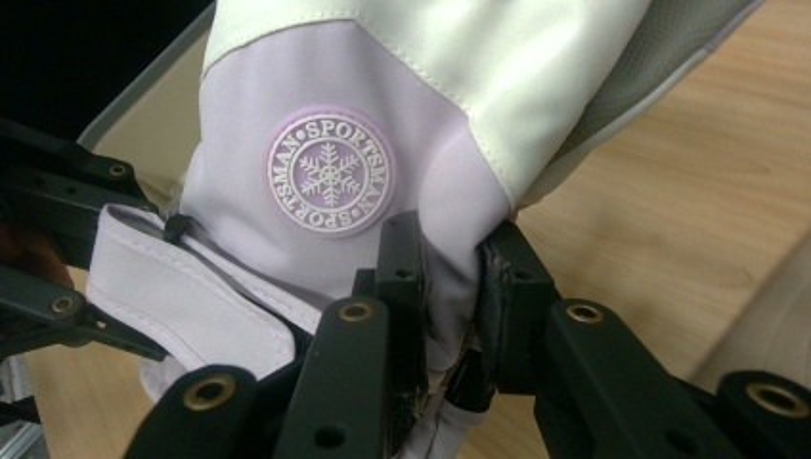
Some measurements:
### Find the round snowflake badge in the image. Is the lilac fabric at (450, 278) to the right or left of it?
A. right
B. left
A.

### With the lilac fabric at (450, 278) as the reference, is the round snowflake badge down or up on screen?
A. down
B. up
B.

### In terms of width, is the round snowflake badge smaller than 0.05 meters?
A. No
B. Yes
B.

